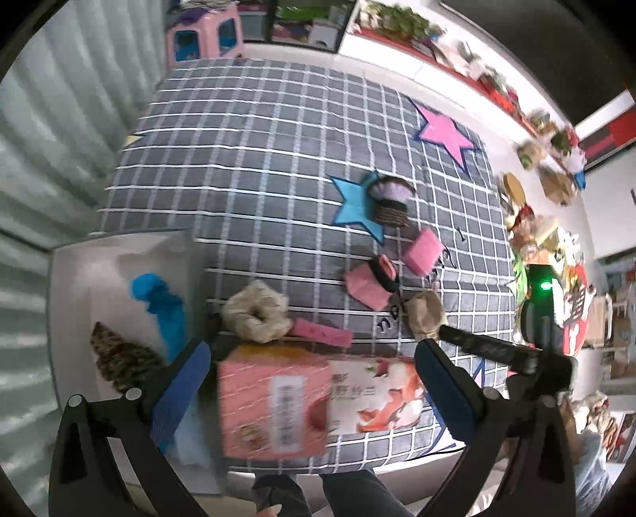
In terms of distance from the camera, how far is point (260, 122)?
0.352m

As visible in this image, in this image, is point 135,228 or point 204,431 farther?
point 135,228

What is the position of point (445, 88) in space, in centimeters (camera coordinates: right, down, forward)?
(96.3, -132.8, 119.5)

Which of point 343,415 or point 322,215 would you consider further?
point 322,215

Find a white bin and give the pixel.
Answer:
(72, 278)

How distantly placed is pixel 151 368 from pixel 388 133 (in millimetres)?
541

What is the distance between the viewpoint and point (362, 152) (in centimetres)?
37.9

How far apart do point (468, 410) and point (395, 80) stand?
1875mm

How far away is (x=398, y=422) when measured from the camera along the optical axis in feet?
0.811

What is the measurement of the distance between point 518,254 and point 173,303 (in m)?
0.851

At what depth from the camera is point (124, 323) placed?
25.1 centimetres

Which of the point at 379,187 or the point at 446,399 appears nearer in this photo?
the point at 446,399

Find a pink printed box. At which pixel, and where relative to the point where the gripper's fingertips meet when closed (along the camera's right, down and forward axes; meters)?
[286, 406], offset (-0.017, 0.058, 0.020)

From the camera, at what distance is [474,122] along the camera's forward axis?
1350 mm

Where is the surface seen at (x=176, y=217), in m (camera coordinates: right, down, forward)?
(-0.190, -0.076, 0.298)

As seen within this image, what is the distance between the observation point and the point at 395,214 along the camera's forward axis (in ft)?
1.066

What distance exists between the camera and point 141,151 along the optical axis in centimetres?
29.8

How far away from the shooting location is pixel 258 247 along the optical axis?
31.6cm

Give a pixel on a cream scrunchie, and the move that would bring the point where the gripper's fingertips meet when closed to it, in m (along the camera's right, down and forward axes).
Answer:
(254, 314), offset (-0.066, 0.015, 0.145)

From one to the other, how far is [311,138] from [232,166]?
0.456 feet
